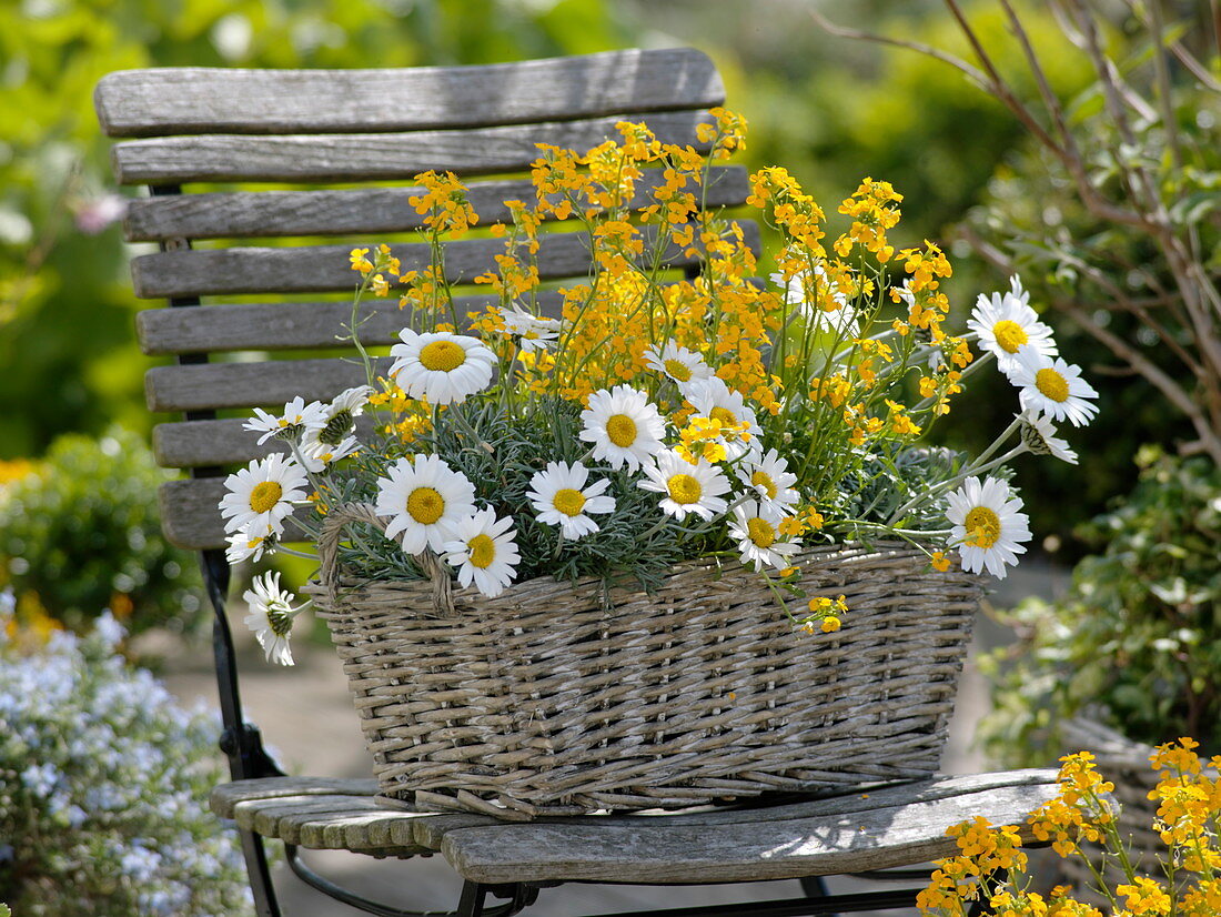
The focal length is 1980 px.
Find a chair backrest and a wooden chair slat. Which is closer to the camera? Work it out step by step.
Chair backrest: at (315, 161), depth ≈ 132.7 cm
Wooden chair slat: at (772, 812), depth ≈ 99.6 cm
Depths: 99.6 < 132.7
Closer: wooden chair slat
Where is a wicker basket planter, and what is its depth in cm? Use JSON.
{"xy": [649, 683], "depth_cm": 98.2}
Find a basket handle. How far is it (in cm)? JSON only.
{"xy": [377, 523], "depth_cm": 93.7}
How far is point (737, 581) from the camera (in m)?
0.980
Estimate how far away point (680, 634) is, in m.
0.980
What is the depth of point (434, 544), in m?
0.904
